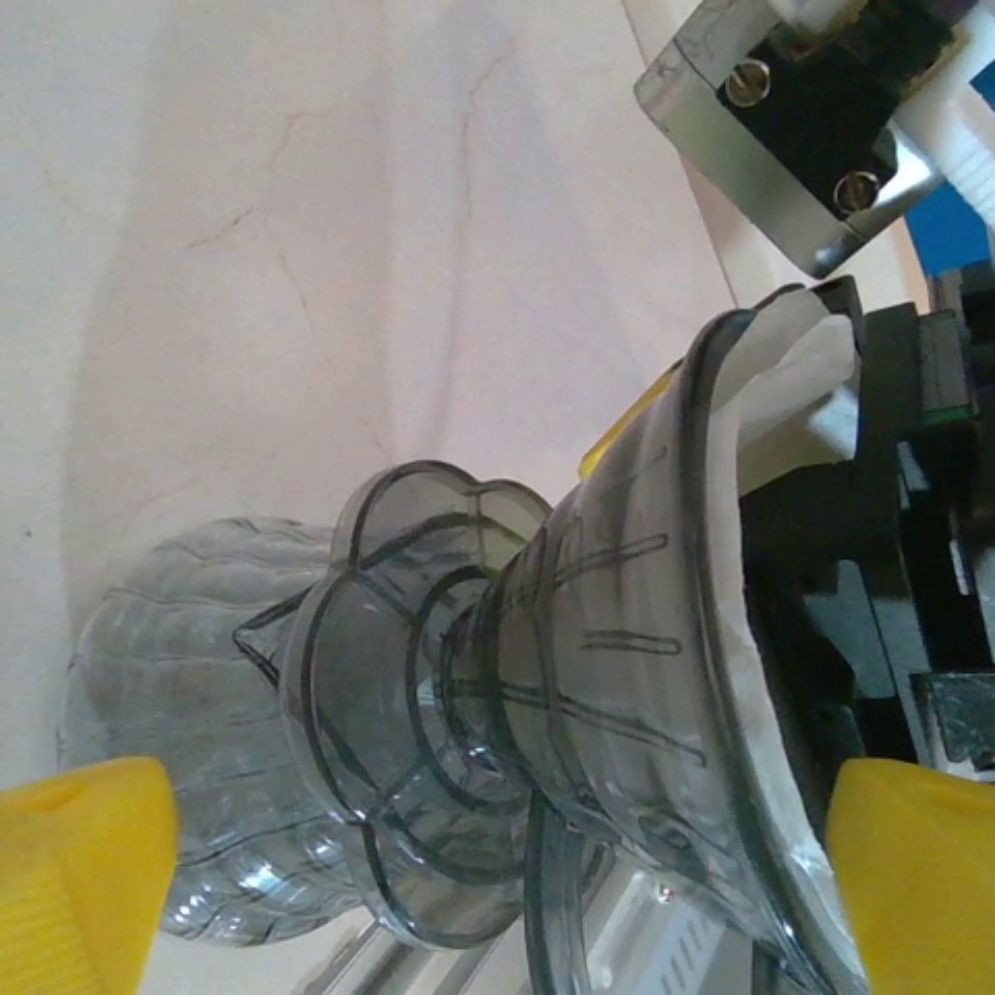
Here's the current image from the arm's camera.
Which way should the gripper drift, right or left, to bump into the white coffee filter seen at (792, 365)?
a: left
b: right
b
Compared with the left side of the image, does the right side show more or less of the white coffee filter seen at (792, 365)?
a: less
b: more
b
